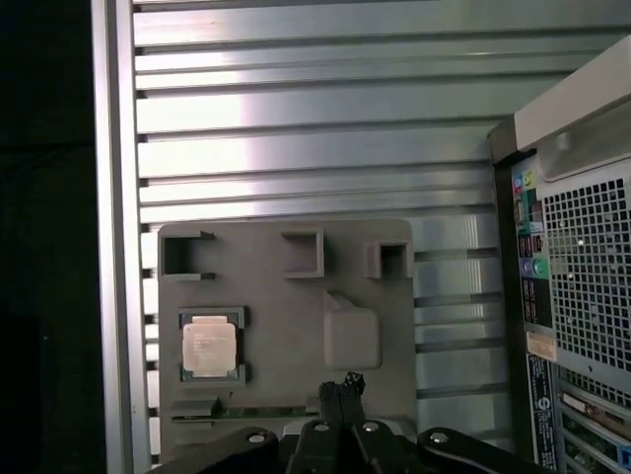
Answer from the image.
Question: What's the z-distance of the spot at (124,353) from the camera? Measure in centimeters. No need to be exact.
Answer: 34 cm

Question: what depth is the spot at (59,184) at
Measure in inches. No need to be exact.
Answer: 46 in

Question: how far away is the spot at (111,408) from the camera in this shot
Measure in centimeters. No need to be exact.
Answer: 33 cm

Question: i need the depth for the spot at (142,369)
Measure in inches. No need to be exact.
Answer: 13 in

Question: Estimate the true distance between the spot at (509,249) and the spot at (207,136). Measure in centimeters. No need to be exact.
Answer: 28 cm

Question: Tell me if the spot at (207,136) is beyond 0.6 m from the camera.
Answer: nope

